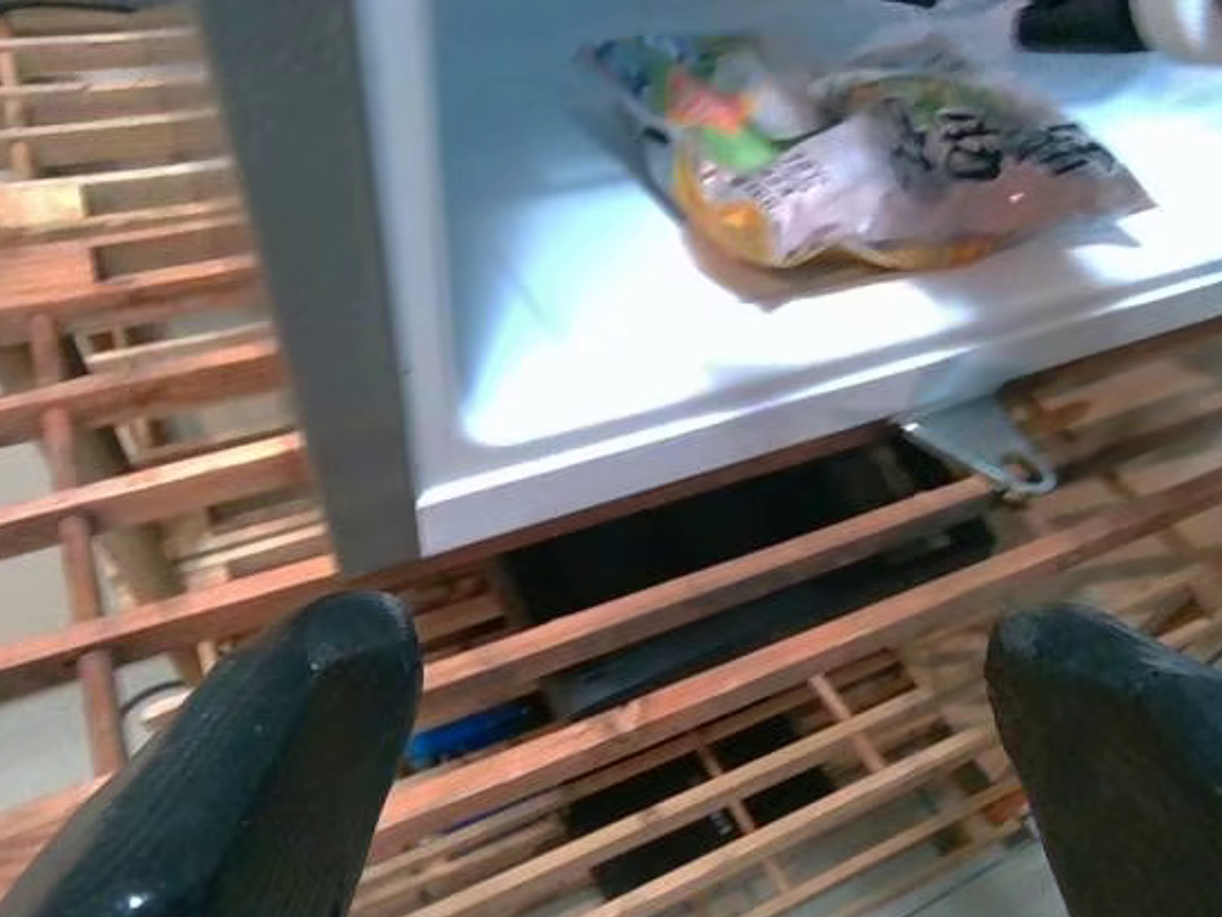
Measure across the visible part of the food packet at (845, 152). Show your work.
Physical size: about 15.9 cm
Edge pixels: (638, 152), (1111, 152)
Size in the image = 1111 - 638 = 473 px
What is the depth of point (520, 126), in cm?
30.7
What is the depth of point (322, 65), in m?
0.13
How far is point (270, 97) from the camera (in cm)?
13.1
